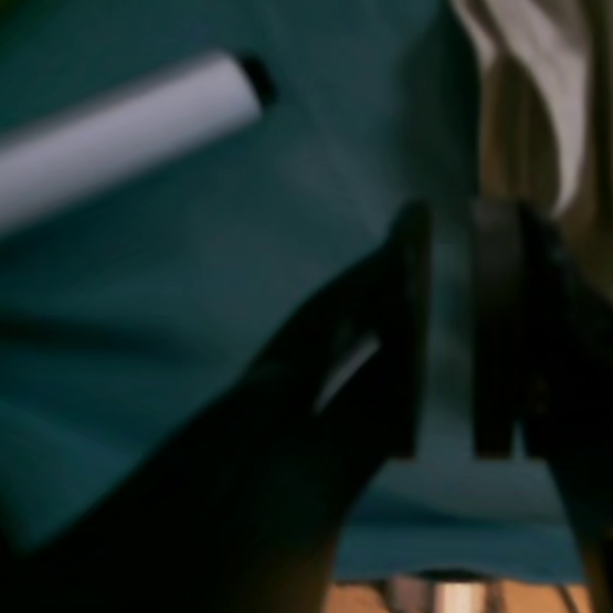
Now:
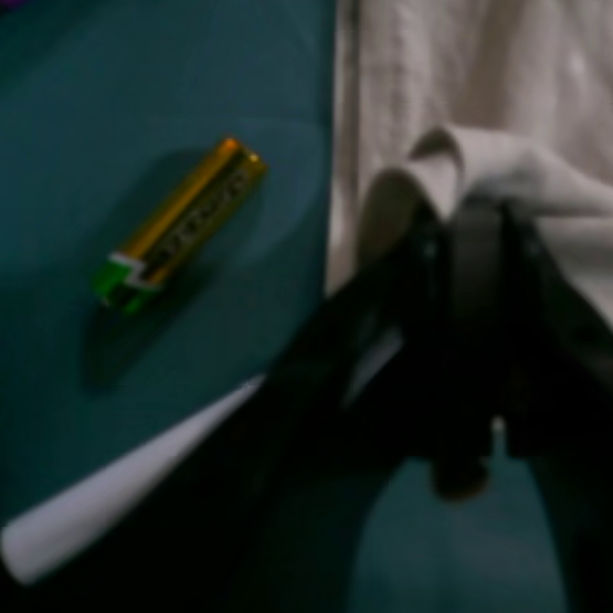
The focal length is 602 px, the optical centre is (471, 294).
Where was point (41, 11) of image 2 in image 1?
out of view
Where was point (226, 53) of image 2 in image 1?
out of view
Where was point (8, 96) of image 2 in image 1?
out of view
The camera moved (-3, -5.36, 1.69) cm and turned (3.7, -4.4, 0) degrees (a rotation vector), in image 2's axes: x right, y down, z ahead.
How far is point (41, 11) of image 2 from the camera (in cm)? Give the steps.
Match in image 1: out of view, so can't triangulate
Depth ≈ 15.2 cm
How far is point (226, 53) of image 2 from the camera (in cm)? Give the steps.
Match in image 1: out of view, so can't triangulate
Depth ≈ 15.9 cm
